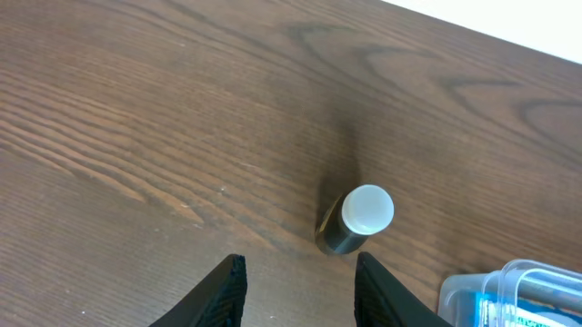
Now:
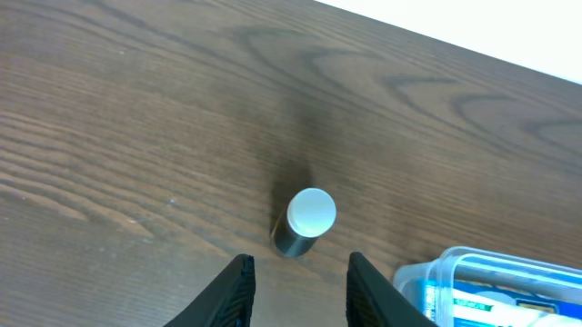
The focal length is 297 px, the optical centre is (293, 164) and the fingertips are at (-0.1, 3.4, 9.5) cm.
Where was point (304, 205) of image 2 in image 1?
[360, 201]
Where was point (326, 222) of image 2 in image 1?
[383, 221]
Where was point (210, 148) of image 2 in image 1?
[261, 140]
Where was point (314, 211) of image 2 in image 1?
[370, 208]
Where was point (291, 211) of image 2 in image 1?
[347, 206]
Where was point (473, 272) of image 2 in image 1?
[532, 290]
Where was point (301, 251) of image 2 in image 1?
[350, 248]
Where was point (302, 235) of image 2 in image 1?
[355, 232]
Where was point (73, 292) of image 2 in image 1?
[130, 267]
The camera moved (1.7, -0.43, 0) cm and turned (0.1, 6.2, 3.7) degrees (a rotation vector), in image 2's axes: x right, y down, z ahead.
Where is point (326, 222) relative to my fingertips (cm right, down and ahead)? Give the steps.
Same point in image 1: (383, 221)
Lens distortion: small
With the camera's turn undone = (383, 221) rotated by (-0.1, -6.2, -3.7) degrees = (352, 215)
Disparity in x = 352 - 326 = 26 px
Pixels from centre = 352 - 293 = 59 px
Depth = (focal length * move right - pixels from centre * move ahead) / disparity = (297 * 1.7 - 59 * 0) / 26 = (504.9 - 0) / 26 = 504.9 / 26 = 19.4 cm
Right of the camera = (x - centre x) * depth / focal length = (326 - 293) * 19.4 / 297 = 2.2 cm
Down from the camera = (y - centre y) * depth / focal length = (222 - 164) * 19.4 / 297 = 3.8 cm
Offset = (right, down, depth) - fingertips = (2.2, 3.8, 19.4) - (-0.1, 3.4, 9.5) = (2.3, 0.4, 9.9) cm
Is that point where the fingertips would close? no
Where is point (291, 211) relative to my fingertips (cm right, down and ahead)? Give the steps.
Same point in image 1: (347, 206)
Lens distortion: small
With the camera's turn undone = (347, 206) rotated by (-0.1, -6.2, -3.7) degrees = (317, 203)
Disparity in x = 317 - 291 = 26 px
Pixels from centre = 317 - 293 = 24 px
Depth = (focal length * move right - pixels from centre * move ahead) / disparity = (297 * 1.7 - 24 * 0) / 26 = (504.9 - 0) / 26 = 504.9 / 26 = 19.4 cm
Right of the camera = (x - centre x) * depth / focal length = (291 - 293) * 19.4 / 297 = -0.1 cm
Down from the camera = (y - centre y) * depth / focal length = (211 - 164) * 19.4 / 297 = 3.1 cm
Offset = (right, down, depth) - fingertips = (-0.1, 3.1, 19.4) - (-0.1, 3.4, 9.5) = (0.0, -0.3, 9.9) cm
Is that point where the fingertips would close? no
